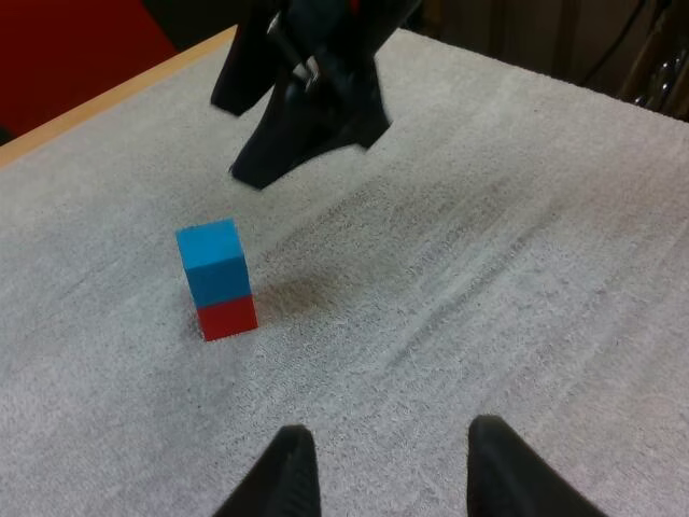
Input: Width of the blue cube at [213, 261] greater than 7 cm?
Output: no
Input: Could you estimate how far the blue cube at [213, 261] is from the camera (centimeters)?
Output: 42.9 cm
